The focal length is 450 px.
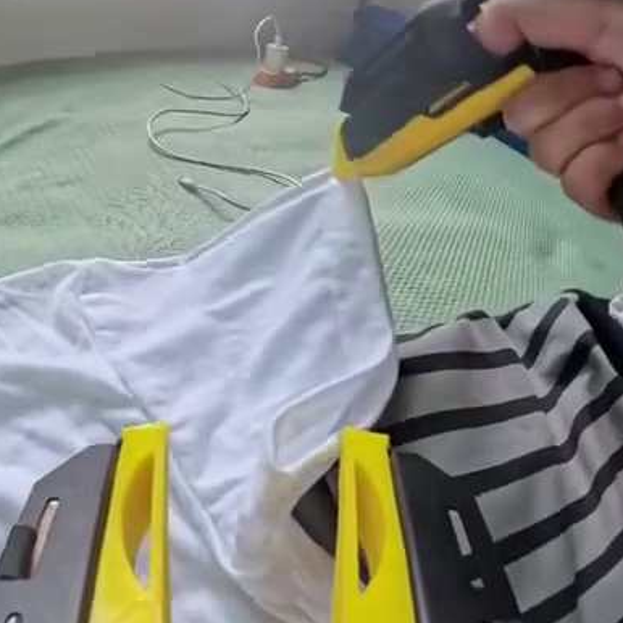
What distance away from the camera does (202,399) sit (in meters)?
0.23

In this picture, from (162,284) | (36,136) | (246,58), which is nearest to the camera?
(162,284)

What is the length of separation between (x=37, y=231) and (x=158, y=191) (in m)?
0.14

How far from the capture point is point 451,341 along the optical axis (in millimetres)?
273

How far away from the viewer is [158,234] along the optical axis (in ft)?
1.32

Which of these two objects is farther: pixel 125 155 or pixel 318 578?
pixel 125 155

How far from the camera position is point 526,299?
18.11 inches

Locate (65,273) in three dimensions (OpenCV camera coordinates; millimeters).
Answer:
(-172, -36, 299)

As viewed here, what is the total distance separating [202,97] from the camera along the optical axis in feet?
2.60

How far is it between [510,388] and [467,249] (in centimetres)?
26.0

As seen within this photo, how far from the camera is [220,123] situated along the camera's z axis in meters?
0.69

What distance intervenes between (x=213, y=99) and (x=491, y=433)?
0.76 metres

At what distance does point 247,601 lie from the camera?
0.560 feet

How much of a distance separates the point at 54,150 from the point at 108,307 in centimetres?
40.9

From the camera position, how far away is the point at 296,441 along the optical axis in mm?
167

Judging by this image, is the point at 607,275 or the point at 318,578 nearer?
the point at 318,578

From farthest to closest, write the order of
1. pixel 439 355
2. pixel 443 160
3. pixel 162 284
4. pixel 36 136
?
1. pixel 443 160
2. pixel 36 136
3. pixel 162 284
4. pixel 439 355

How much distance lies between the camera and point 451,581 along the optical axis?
0.241 feet

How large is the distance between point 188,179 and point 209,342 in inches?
12.22

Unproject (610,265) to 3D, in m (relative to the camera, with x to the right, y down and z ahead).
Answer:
(0.452, -0.098, 0.630)

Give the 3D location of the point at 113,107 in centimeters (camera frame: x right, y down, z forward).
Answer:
(-31.3, -36.4, 70.8)

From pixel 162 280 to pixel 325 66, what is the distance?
1.11 metres

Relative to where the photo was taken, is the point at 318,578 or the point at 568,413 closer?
the point at 318,578
